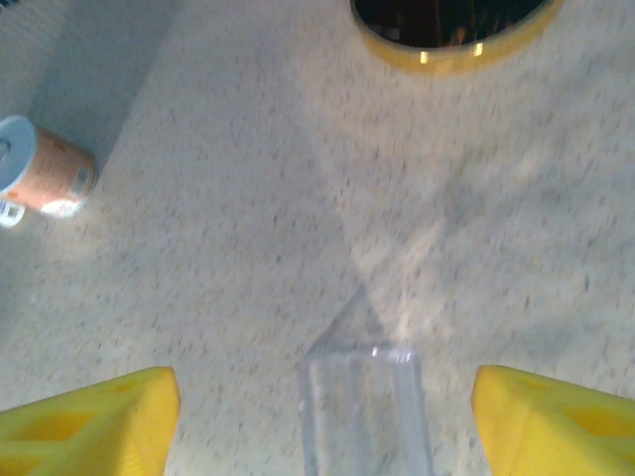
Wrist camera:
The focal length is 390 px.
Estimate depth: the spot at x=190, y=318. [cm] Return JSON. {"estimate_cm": 29.6}
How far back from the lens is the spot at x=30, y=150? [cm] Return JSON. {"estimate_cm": 32.0}
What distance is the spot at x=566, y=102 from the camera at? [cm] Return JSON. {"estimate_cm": 24.5}
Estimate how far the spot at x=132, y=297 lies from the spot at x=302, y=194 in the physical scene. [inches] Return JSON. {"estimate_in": 6.5}
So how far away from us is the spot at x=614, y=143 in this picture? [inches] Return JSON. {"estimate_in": 9.0}
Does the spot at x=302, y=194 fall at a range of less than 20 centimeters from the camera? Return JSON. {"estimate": false}
